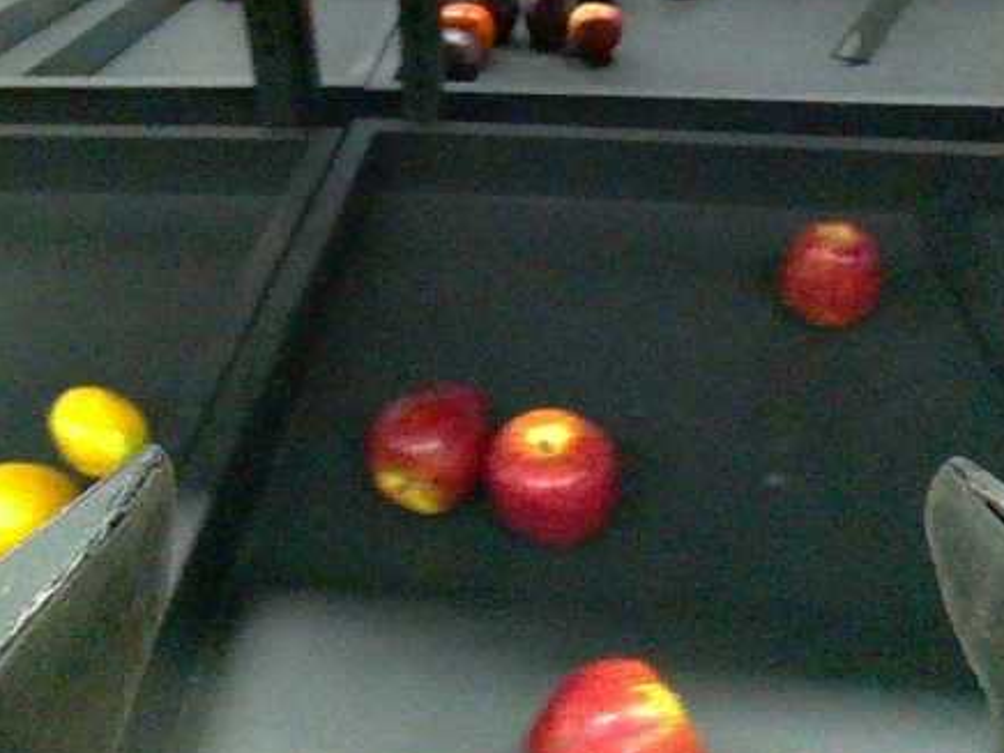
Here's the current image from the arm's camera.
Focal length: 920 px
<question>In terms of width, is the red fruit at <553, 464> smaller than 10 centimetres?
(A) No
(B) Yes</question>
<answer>(B) Yes</answer>
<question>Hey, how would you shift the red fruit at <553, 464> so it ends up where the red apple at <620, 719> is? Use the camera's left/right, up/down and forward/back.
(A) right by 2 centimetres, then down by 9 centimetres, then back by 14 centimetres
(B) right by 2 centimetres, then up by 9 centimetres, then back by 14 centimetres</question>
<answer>(A) right by 2 centimetres, then down by 9 centimetres, then back by 14 centimetres</answer>
